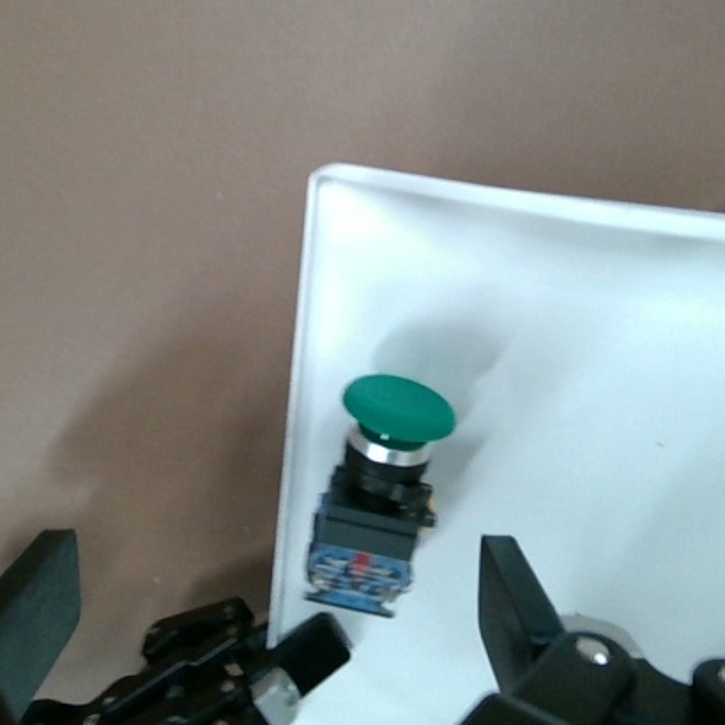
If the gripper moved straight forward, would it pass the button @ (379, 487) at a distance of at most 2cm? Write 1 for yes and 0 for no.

0

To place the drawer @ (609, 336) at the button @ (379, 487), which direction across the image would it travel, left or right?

Left

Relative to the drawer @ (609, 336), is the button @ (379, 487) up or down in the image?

Down

